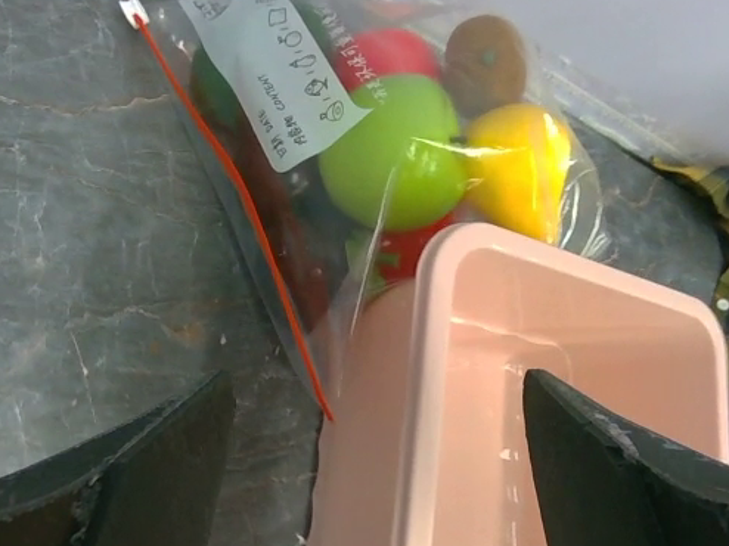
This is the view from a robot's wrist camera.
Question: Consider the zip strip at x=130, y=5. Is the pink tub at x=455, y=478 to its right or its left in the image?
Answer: right

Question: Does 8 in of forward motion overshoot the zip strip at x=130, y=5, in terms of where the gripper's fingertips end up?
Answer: no

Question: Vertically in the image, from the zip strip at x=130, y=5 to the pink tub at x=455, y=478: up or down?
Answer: down

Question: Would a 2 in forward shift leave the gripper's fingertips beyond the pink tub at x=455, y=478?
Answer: no

